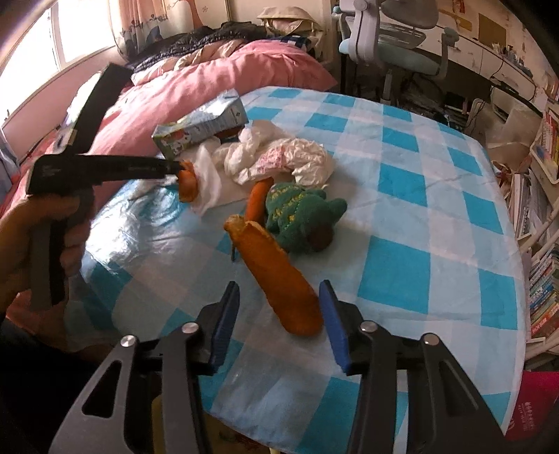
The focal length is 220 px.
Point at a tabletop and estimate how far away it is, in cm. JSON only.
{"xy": [402, 265], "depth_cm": 14.4}
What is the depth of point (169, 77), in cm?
47.6
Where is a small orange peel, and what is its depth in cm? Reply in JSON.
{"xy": [188, 181], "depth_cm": 19.1}
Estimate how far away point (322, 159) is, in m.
0.187
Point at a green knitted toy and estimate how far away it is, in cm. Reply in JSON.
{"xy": [297, 212], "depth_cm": 15.1}
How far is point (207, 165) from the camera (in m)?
0.198
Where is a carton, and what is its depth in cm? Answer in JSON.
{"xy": [201, 129], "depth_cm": 23.1}
